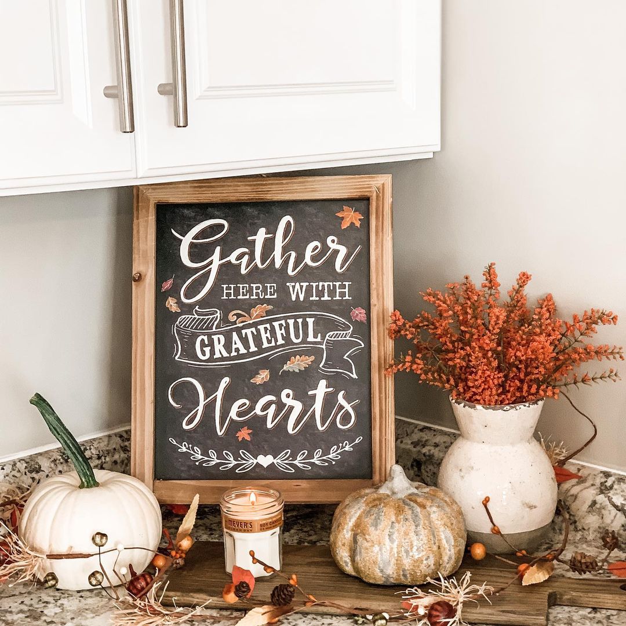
the white pumpkin located at (87, 516) real width - 15 cm
length (the glass candle jar) - 11 cm
the white ceramic vase - width - 14 cm
